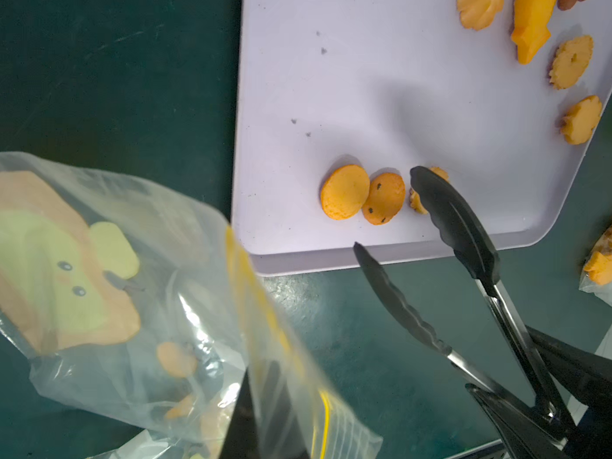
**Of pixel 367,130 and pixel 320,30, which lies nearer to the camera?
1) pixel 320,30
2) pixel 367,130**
1

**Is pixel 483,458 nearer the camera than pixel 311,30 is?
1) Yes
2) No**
2

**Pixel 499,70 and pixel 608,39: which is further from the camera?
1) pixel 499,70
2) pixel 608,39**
2

